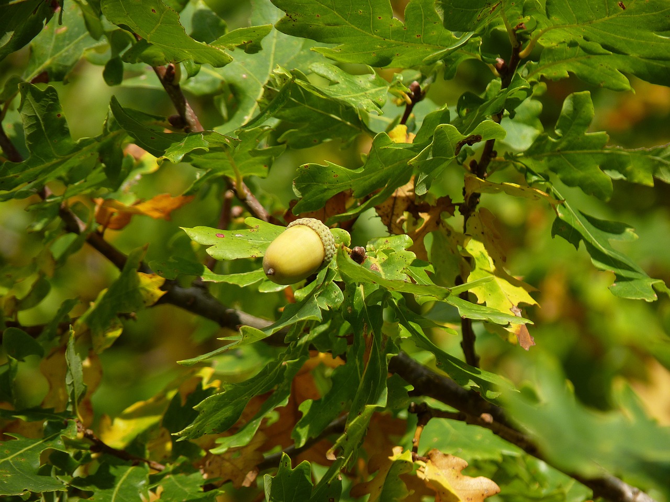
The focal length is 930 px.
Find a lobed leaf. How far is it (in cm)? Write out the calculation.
Location: (356, 181)
Opposite edges: (293, 209), (414, 154)
Apparent span = √((414 − 293)² + (209 − 154)²) = 133 px
True span ≈ 4.2 cm
Distance from the camera = focal length × true span ÷ apparent span = 930 × 4.2 ÷ 133 = 29.4 cm
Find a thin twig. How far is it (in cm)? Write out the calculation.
Location: (483, 173)
Opposite edges: (467, 361), (504, 18)
Apparent span = √((504 − 467)² + (361 − 18)²) = 345 px
True span ≈ 11.7 cm
Distance from the camera = focal length × true span ÷ apparent span = 930 × 11.7 ÷ 345 = 31.5 cm
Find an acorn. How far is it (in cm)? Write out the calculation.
Location: (299, 251)
Opposite edges: (266, 276), (329, 228)
Apparent span = √((329 − 266)² + (276 − 228)²) = 79 px
True span ≈ 2.4 cm
Distance from the camera = focal length × true span ÷ apparent span = 930 × 2.4 ÷ 79 = 28.3 cm
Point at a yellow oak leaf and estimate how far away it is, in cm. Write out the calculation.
Location: (495, 270)
Opposite edges: (472, 215), (527, 349)
Apparent span = √((527 − 472)² + (349 − 215)²) = 145 px
True span ≈ 4.7 cm
Distance from the camera = focal length × true span ÷ apparent span = 930 × 4.7 ÷ 145 = 30.1 cm
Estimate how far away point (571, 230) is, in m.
0.311
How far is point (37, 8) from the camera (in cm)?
30.1
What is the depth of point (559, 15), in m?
0.284
